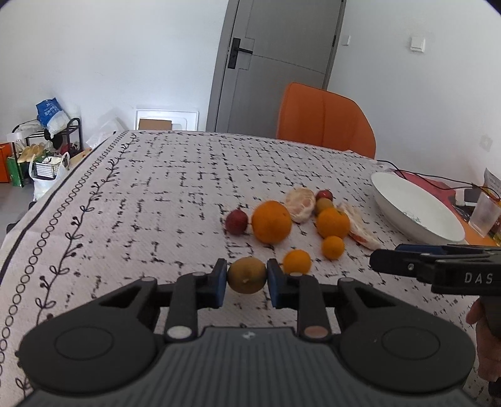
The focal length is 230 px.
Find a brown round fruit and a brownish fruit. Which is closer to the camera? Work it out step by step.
Brown round fruit: at (322, 194), depth ≈ 29.6 cm
Brownish fruit: at (237, 221), depth ≈ 22.1 cm
Comparison: 22.1 < 29.6
Answer: brownish fruit
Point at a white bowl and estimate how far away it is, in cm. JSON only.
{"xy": [411, 208], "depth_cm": 36.2}
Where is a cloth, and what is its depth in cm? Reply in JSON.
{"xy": [147, 204], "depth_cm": 23.8}
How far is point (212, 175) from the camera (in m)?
0.317
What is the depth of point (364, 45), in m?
1.138
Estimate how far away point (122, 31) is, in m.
1.074
